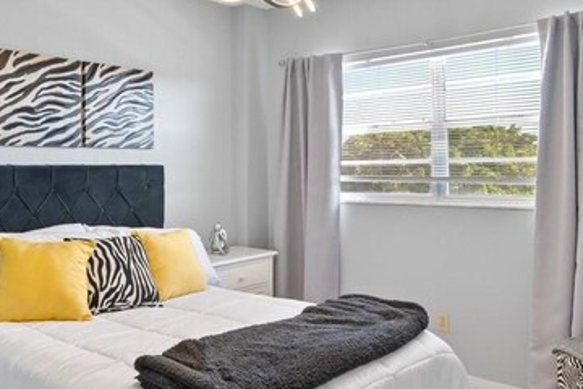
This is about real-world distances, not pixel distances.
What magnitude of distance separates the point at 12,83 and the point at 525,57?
9.71ft

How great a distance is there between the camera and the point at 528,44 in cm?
352

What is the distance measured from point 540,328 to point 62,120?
9.68 ft

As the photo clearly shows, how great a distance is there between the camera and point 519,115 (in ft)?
11.7

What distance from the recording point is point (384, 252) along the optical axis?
4099 mm

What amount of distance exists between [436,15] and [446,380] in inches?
92.5

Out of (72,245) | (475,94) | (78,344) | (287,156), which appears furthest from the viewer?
(287,156)

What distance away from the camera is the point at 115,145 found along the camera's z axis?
12.2 feet

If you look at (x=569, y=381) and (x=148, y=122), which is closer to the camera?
(x=569, y=381)

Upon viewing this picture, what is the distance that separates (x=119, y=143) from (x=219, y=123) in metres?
0.96

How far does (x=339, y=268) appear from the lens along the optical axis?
4267 millimetres

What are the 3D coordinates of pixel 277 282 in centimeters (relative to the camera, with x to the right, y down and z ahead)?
(-12, 67, 453)

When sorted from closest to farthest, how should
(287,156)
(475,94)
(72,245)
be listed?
(72,245), (475,94), (287,156)

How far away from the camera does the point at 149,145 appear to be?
12.9 ft

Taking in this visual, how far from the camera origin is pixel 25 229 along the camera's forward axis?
10.2ft

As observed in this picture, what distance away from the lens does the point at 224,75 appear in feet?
14.8

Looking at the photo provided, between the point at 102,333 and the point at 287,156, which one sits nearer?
the point at 102,333

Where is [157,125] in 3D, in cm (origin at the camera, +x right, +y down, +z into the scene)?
(-93, -48, 401)

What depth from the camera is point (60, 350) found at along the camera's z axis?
2.11 meters

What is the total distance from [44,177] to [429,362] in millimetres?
2227

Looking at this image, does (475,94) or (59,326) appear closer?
(59,326)

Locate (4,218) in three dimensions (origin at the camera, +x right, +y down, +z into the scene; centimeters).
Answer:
(-154, 13, 304)

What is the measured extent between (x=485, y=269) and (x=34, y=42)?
2.99 m
